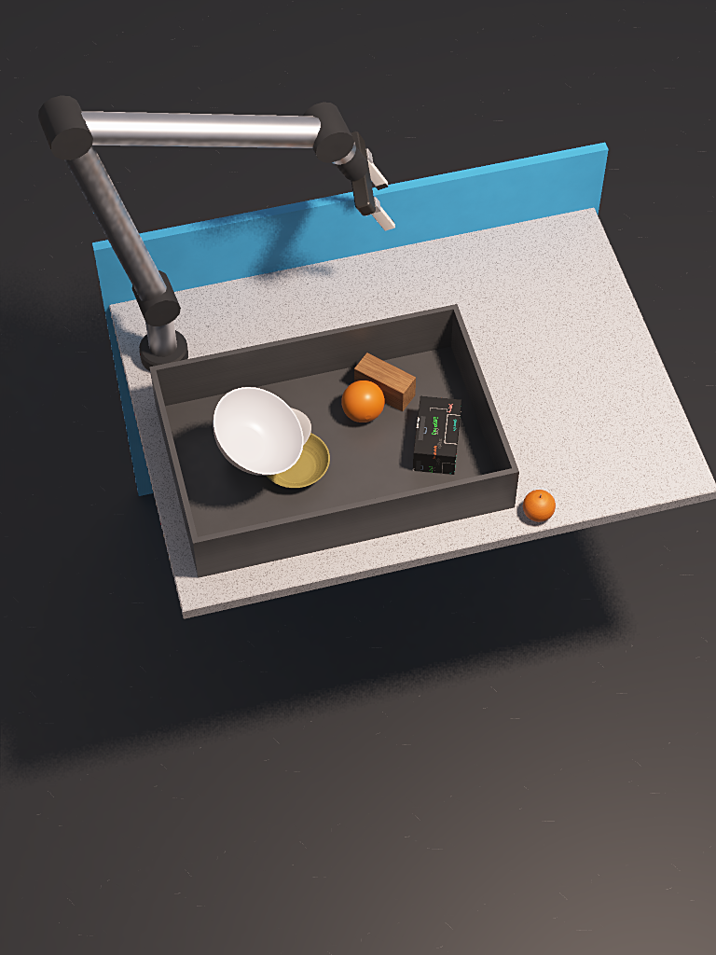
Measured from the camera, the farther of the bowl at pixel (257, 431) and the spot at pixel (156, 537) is the spot at pixel (156, 537).
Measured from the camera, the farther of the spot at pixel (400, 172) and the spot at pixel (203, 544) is the spot at pixel (400, 172).
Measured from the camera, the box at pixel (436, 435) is 3.46m away.
